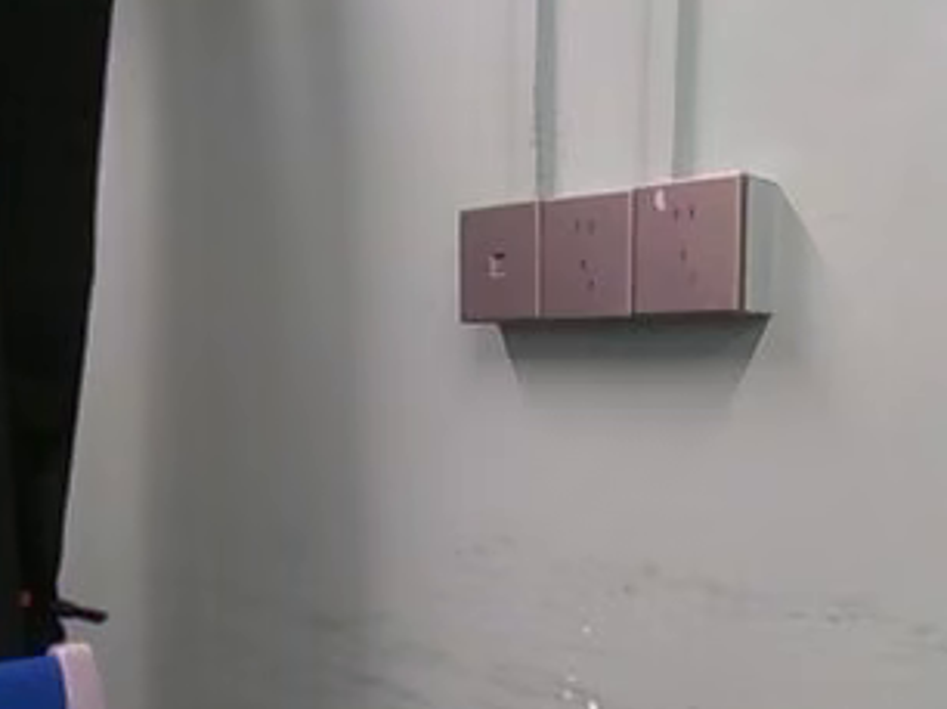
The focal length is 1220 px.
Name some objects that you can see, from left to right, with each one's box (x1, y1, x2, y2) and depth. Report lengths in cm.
wall socket: [458, 201, 542, 322]; 90.8 cm
wall socket: [538, 192, 634, 319]; 84.8 cm
wall socket: [634, 173, 780, 316]; 77.8 cm

